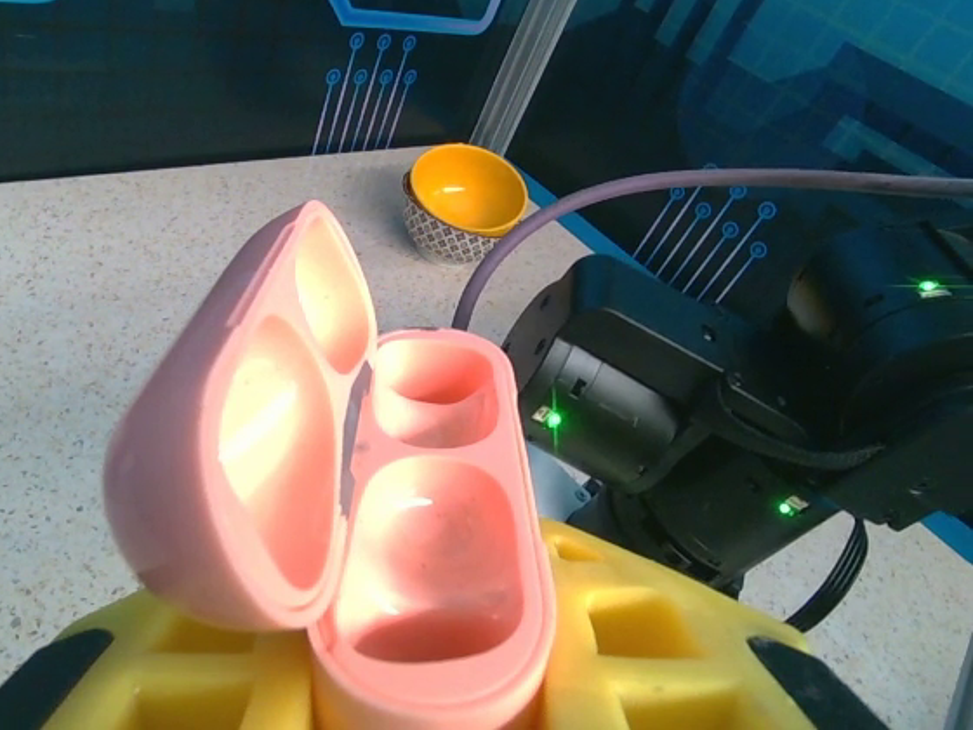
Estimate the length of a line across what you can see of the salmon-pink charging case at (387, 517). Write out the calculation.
True size: about 4.1 cm
Endpoints: (173, 347), (550, 646)
Apparent size = sqrt((550 - 173)^2 + (646 - 347)^2) = 481 px
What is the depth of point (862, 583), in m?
0.516
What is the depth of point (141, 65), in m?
0.553
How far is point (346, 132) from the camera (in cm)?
75.7
